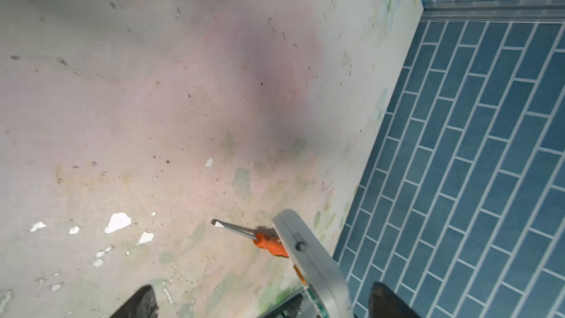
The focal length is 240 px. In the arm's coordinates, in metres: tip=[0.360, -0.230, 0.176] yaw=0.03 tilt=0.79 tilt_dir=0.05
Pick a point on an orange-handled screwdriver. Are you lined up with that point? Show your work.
Orange-handled screwdriver: pixel (263, 241)
Where the gripper would land, going straight down: (113, 155)
Offset right in the picture: about 0.162 m
Offset up in the picture: about -0.188 m
Picture right, in the arm's axes = (cos(yaw), sin(yaw)) = (cos(0.03), sin(0.03)) = (1.000, 0.030)
Picture up, in the arm's axes = (-sin(yaw), cos(yaw)) = (-0.030, 1.000)
Move = offset right * picture right + offset up * picture up = 0.162 * (1.000, 0.030) + (-0.188) * (-0.030, 1.000) = (0.168, -0.183) m
Target = tip + move = (0.360, -0.230) + (0.168, -0.183) = (0.528, -0.413) m
Length of the move = sqrt(0.168^2 + (-0.183)^2) = 0.248 m
Lined up (within 0.02 m)? 0.248 >= 0.02, so no
